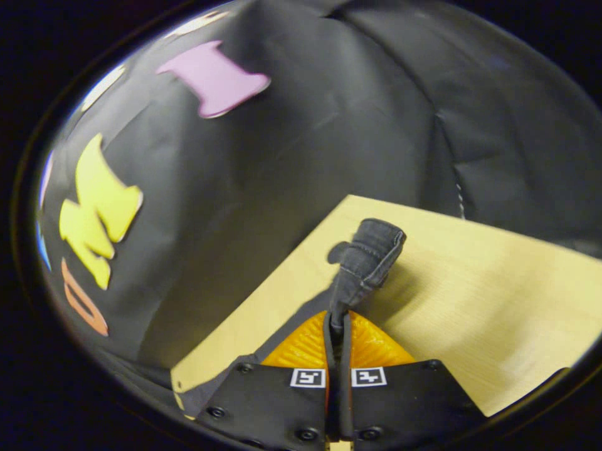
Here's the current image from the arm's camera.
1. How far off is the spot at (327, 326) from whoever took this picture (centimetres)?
Looks like 10.7 cm.
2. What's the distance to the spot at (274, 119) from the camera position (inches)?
I'd say 15.4 in.
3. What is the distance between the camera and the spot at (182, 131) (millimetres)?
Looks like 332 mm.
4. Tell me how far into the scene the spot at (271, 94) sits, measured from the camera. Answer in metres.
0.365 m from the camera.
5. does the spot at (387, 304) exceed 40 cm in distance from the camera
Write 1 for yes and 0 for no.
0
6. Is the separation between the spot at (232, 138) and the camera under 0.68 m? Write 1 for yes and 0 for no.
1
